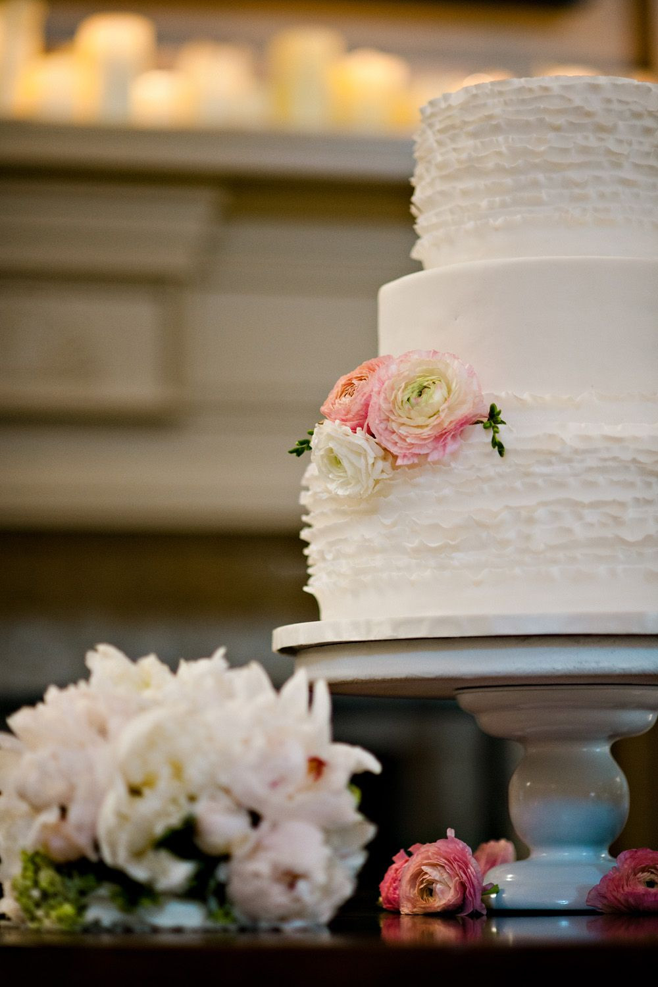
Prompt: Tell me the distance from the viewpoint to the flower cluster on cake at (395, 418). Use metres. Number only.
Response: 1.086

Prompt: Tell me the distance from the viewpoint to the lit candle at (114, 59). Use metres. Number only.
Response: 2.342

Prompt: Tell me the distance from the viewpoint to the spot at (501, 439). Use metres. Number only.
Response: 1.082

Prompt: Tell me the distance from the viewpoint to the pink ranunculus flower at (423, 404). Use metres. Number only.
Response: 1.080

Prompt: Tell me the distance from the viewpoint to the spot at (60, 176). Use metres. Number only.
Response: 2.340

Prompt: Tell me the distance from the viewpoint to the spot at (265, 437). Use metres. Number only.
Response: 2.388

